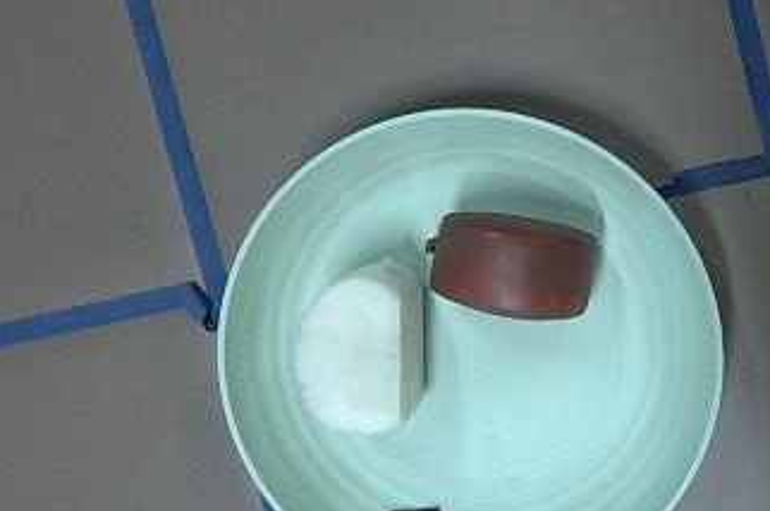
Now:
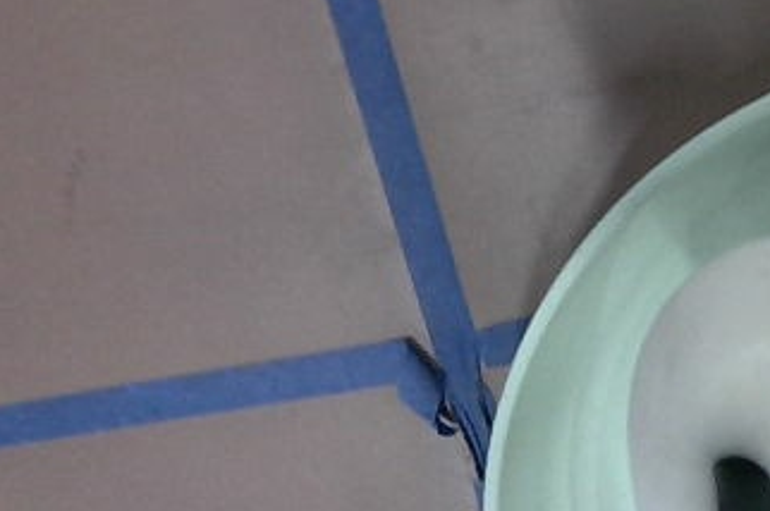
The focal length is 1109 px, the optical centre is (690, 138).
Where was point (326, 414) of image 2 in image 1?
[147, 325]
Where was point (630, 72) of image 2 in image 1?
[305, 138]
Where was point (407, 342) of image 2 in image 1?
[191, 283]
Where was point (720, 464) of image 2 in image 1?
on the gripper
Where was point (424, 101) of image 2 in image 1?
[204, 154]
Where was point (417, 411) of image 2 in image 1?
[195, 321]
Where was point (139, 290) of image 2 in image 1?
[52, 257]
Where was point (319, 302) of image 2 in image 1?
[146, 261]
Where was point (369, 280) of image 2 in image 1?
[173, 248]
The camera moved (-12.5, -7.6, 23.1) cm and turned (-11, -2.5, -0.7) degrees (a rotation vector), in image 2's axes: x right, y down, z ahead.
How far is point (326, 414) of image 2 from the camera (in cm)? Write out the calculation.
In image 1: (147, 325)
Lens distortion: small
With the camera's turn undone = (147, 325) rotated by (11, 2.5, 0.7) degrees = (211, 103)
Shift in y = 103 - 414 = -311 px
Pixels from centre = 103 - 138 = -35 px
Depth = (focal length * move down - pixels from centre * move ahead) / shift = (1109 * (-7.6) - (-35) * 23.1) / (-311) = (-8428.4 - (-808.5)) / (-311) = -7619.9 / (-311) = 24.5 cm
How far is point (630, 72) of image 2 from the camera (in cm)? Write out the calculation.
In image 1: (305, 138)
Lens distortion: small
With the camera's turn undone = (305, 138) rotated by (11, 2.5, 0.7) degrees = (353, -81)
Shift in x = 353 - 630 = -277 px
Pixels from centre = 353 - 690 = -337 px
Depth = (focal length * move right - pixels from centre * move ahead) / shift = (1109 * (-12.5) - (-337) * 23.1) / (-277) = (-13862.5 - (-7784.7)) / (-277) = -6077.8 / (-277) = 21.9 cm
